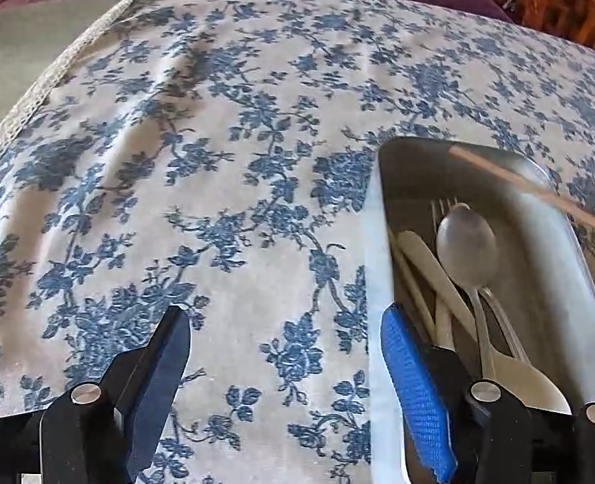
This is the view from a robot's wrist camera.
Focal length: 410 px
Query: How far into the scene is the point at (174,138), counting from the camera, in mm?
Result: 311 millimeters
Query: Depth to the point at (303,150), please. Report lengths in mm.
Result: 310 millimeters
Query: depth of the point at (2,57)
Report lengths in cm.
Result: 40.9 centimeters
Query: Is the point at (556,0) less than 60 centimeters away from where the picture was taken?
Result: no
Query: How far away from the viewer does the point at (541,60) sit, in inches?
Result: 19.6 inches
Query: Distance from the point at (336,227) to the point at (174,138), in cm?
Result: 15.1 centimeters
